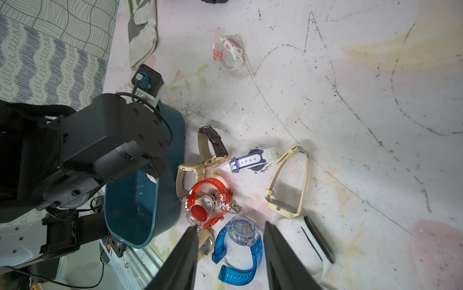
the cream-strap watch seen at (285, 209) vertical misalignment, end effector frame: Down: 5.3 cm.
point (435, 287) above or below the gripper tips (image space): Below.
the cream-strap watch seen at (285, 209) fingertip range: 10.4 cm.
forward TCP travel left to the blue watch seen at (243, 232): 7.4 cm.
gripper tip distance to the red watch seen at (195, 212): 17.5 cm.
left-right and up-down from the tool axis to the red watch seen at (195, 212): Left: 5.4 cm / down: 11.7 cm.
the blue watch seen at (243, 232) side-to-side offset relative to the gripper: Right: 1.7 cm.
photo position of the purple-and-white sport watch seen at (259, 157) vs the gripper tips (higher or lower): Higher.
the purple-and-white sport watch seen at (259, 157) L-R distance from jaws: Right: 3.5 cm.
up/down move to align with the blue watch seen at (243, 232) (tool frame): Down: 9.9 cm.
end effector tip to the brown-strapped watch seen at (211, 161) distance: 14.3 cm.
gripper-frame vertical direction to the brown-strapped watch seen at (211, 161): Down.
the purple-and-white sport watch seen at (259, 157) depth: 19.7 cm.
